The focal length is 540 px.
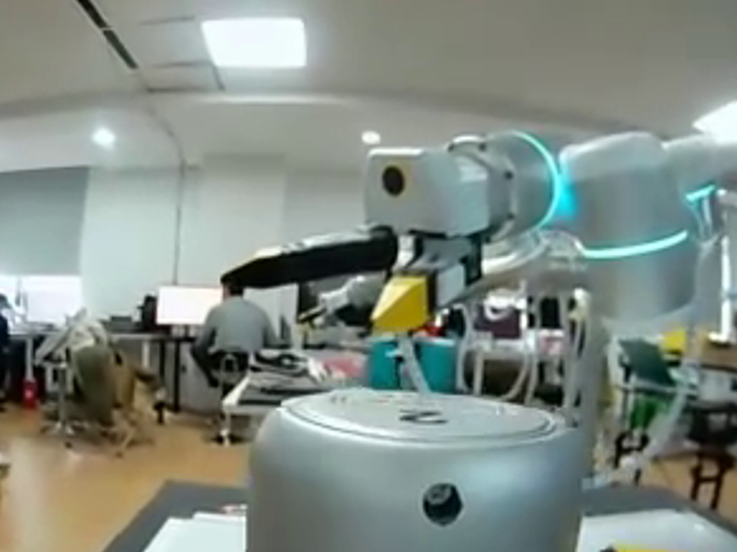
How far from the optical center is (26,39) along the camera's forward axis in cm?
254.8

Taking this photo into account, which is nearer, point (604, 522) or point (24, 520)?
point (604, 522)

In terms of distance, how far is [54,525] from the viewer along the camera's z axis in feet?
6.063

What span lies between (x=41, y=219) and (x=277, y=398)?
434.5 cm

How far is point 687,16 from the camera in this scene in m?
2.313

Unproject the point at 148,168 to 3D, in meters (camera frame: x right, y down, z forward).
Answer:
(-2.067, -1.067, 4.752)

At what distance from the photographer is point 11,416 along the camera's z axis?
3.657 meters

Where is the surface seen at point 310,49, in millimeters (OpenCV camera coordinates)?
(-331, -1451, 3194)

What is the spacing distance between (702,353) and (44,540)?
4789 mm

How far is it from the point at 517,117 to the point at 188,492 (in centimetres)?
400.7

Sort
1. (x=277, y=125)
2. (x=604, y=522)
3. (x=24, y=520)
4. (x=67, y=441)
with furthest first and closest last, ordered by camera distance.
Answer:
(x=277, y=125), (x=67, y=441), (x=24, y=520), (x=604, y=522)

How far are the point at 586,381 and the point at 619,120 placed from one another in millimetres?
2811

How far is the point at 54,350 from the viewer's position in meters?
3.603

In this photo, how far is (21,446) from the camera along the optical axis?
2.892m

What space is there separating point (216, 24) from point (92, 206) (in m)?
2.694

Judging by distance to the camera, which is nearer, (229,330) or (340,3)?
(340,3)

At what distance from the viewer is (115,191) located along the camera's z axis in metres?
4.676

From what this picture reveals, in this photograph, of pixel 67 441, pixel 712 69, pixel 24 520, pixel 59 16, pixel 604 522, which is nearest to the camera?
pixel 604 522

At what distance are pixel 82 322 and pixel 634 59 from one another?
4.430 metres

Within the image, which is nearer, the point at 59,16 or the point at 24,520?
the point at 24,520

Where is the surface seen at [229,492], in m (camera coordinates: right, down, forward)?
(-0.161, 0.255, 0.581)

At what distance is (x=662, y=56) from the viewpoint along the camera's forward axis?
2.821 metres

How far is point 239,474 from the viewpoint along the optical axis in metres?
2.992
